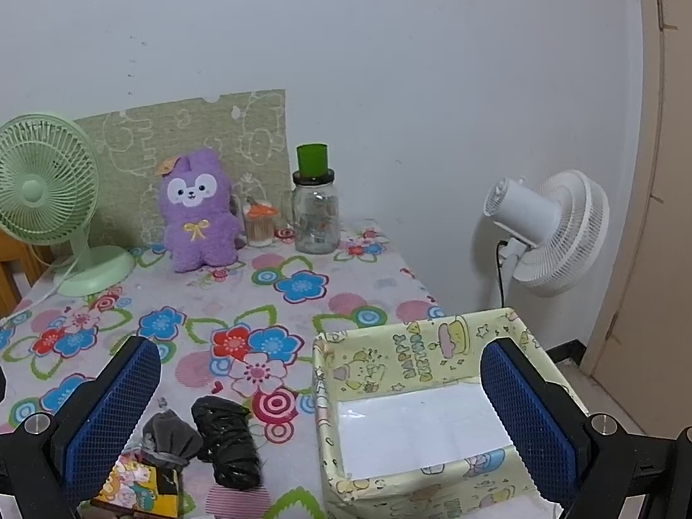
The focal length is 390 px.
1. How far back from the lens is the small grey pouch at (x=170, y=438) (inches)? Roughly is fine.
~12 inches
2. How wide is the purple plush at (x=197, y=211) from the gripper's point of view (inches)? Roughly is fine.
~5 inches
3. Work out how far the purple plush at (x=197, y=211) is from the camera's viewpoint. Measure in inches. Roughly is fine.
~26 inches
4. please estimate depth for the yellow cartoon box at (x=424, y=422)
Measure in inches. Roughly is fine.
~13 inches
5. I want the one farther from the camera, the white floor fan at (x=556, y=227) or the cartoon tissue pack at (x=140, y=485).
the white floor fan
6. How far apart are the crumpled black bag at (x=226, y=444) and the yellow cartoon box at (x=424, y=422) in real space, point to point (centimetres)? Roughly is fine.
~19 centimetres
